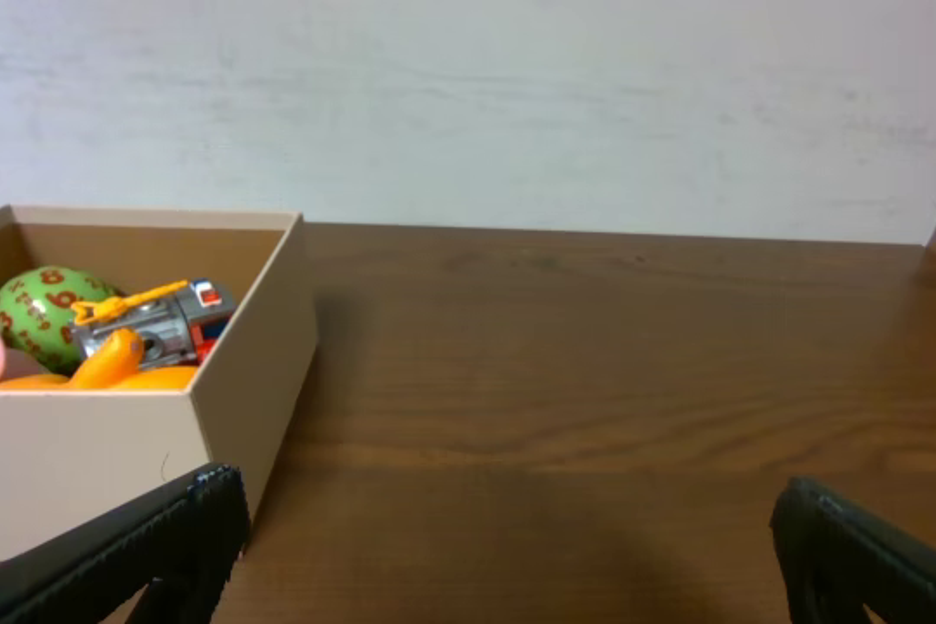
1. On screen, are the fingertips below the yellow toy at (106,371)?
Yes.
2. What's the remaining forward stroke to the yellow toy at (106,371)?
166 mm from the fingertips.
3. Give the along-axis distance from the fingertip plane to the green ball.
It's 221 mm.
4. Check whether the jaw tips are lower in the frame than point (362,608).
No.
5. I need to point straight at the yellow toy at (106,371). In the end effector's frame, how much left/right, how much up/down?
It's 199 mm left and 72 mm down in the gripper's frame.
